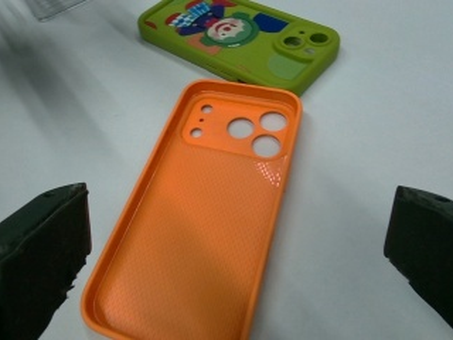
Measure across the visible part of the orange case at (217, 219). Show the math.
Real size: about 7.7 cm
Opposite edges: (131, 198), (273, 234)
Size in pixels = sqrt((273 - 131)^2 + (234 - 198)^2) = 146 px
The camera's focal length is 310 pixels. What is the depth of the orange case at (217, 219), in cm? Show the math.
Depth = focal length * real size / size in pixels = 310 * 7.7 / 146 = 16.3 cm
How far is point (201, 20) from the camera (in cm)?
24.5
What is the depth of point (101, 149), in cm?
19.8
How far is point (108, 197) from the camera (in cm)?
17.8
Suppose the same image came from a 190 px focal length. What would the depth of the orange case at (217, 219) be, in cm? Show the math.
Depth = focal length * real size / size in pixels = 190 * 7.7 / 146 = 10.0 cm
